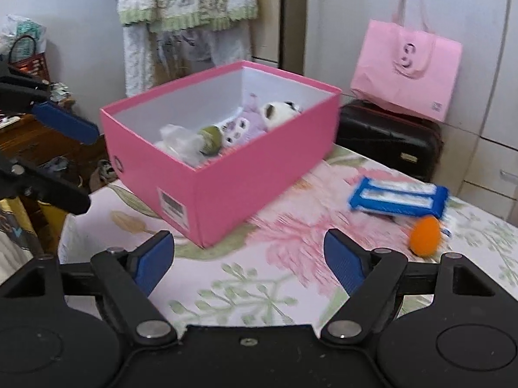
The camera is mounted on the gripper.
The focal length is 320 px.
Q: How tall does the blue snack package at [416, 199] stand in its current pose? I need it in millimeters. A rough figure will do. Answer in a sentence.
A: It's 47 millimeters tall.
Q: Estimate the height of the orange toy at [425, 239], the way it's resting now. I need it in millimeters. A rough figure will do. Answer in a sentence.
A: It's 46 millimeters tall.
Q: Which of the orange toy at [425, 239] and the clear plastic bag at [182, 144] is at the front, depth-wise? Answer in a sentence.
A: It's the orange toy.
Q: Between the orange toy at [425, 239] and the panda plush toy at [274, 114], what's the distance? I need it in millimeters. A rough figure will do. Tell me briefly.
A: About 277 millimeters, straight-line.
